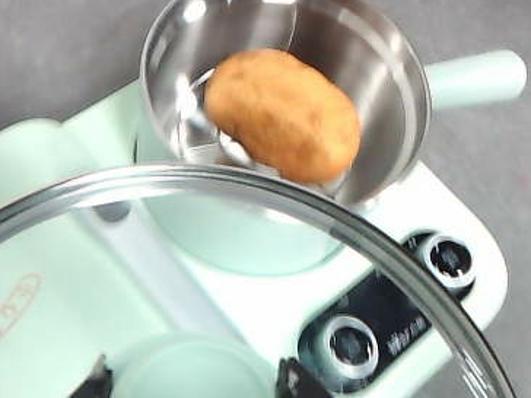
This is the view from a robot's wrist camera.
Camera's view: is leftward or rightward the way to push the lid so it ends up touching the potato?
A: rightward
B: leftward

A

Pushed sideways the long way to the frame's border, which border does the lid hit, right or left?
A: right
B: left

A

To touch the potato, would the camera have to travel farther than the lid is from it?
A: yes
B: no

A

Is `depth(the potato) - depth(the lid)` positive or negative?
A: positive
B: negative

A

